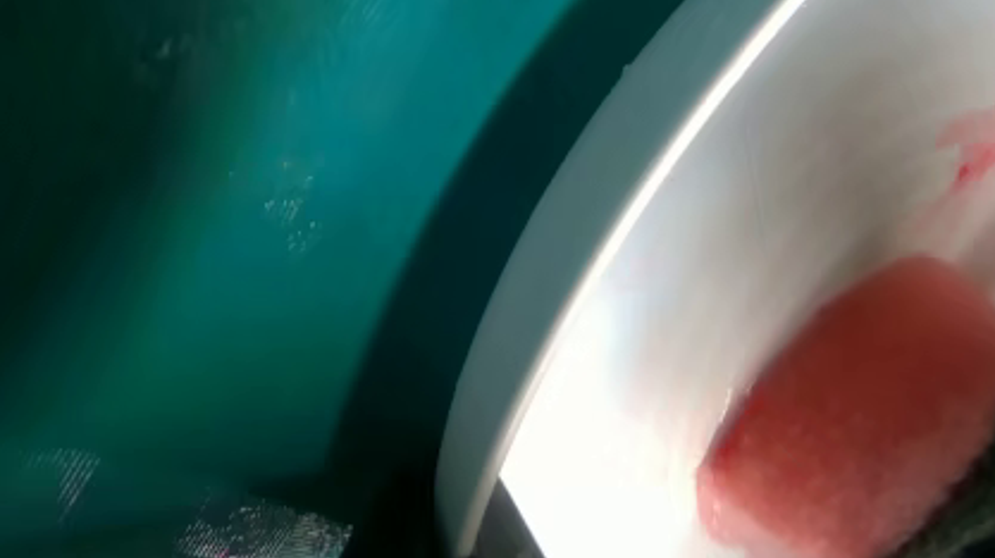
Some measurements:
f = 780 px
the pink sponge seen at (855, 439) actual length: 2.0 inches
